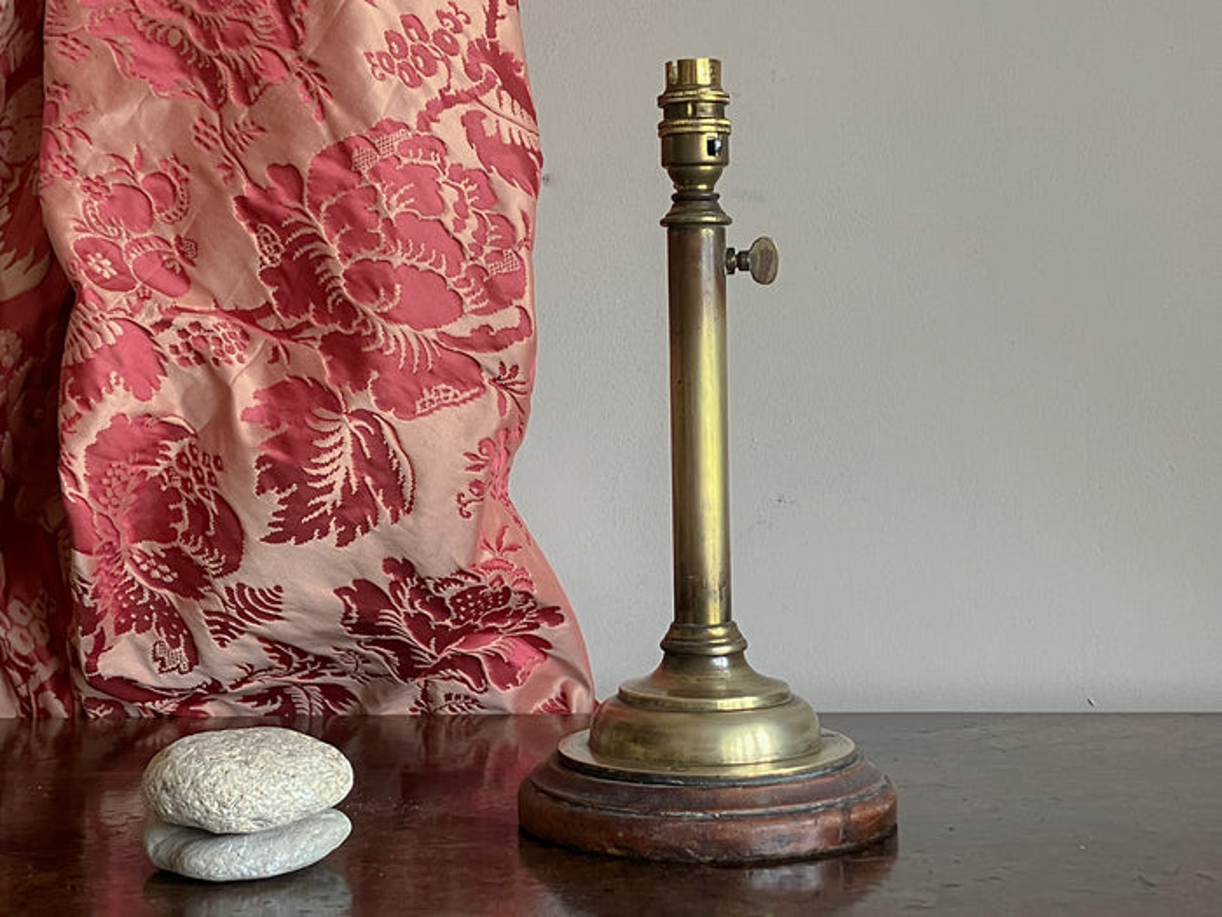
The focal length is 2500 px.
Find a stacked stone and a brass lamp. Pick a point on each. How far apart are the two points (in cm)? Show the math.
Stacked stone: at (245, 804), depth ≈ 109.7 cm
Brass lamp: at (707, 694), depth ≈ 112.7 cm
Difference across the image ≈ 20.9 cm
Depth difference = 112.7 - 109.7 = 3.0 cm
Straight-line distance = √(difference across the image² + depth difference²) = √(20.9² + 3.0²) = 21.1 cm
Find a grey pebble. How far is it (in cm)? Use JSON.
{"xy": [245, 848], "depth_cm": 111.4}
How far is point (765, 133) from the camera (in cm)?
167.4
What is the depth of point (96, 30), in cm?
150.8
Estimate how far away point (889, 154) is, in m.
1.654
